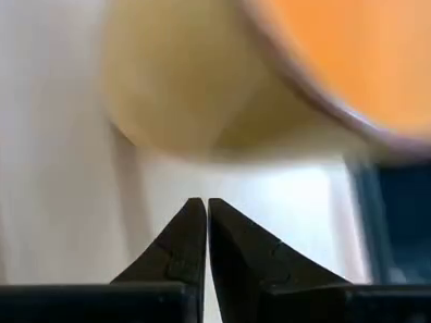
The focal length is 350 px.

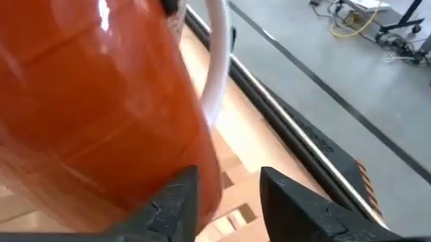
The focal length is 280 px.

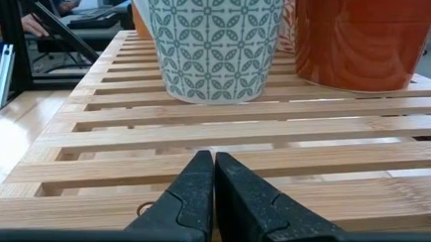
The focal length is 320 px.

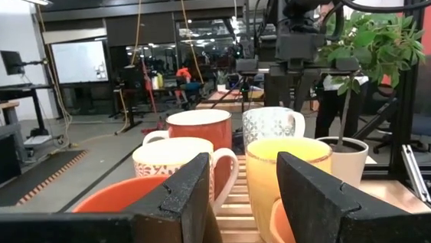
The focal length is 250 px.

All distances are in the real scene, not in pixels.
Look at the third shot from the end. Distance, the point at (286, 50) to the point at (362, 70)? From the point at (286, 50) to the point at (362, 70) it is 24.8 in.
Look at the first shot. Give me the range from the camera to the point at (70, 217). Measured from the camera, the point at (70, 217) is 5.5 in away.
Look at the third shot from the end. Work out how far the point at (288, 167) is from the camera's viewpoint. In camera coordinates, the point at (288, 167) has a depth of 16.8 in.
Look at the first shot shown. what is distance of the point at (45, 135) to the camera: From the lens, the point at (45, 135) is about 5.4 in away.
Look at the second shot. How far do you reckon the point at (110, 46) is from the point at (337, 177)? From the point at (110, 46) to the point at (337, 177) it is 16.0 in.
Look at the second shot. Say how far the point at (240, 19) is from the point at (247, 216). The real-world distance between the point at (240, 19) and the point at (247, 216) is approximately 101.3 in.
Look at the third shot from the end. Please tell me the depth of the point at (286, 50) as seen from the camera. Measured from the camera, the point at (286, 50) is 91.2 in away.
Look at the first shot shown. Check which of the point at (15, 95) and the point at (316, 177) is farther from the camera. Between the point at (15, 95) and the point at (316, 177), the more distant from the lens is the point at (316, 177).
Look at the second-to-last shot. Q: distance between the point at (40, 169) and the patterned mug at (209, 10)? The point at (40, 169) and the patterned mug at (209, 10) are 4.2 in apart.
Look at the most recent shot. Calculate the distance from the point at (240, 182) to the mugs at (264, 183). The estimated distance from the mugs at (264, 183) to the point at (240, 182) is 8.1 in.
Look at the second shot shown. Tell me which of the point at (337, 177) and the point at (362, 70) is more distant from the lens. Of the point at (337, 177) and the point at (362, 70), the more remote from the camera is the point at (362, 70).
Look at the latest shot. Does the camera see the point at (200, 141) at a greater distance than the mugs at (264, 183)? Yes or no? Yes
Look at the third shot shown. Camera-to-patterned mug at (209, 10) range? The photo places the patterned mug at (209, 10) at a depth of 6.2 in.
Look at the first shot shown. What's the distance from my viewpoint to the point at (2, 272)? The distance between the lens and the point at (2, 272) is 4.8 in.
